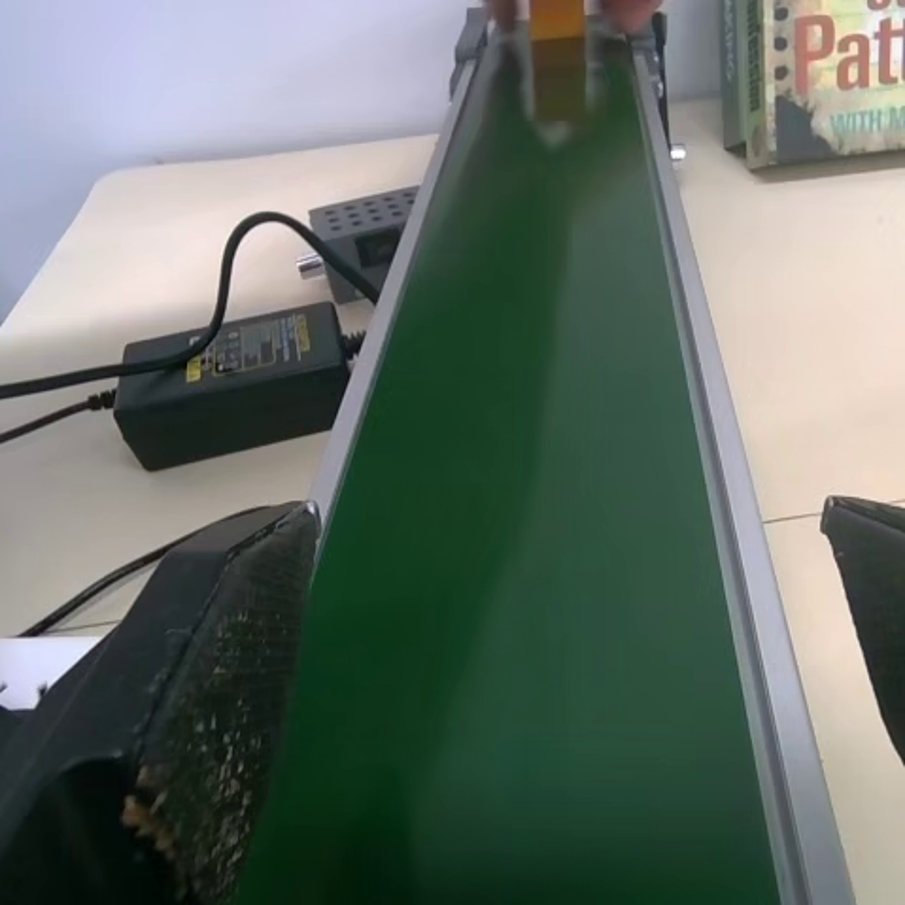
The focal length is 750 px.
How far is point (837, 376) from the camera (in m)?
0.311
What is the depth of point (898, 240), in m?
0.387
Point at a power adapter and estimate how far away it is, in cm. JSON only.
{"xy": [267, 386], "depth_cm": 29.6}
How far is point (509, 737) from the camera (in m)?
0.112
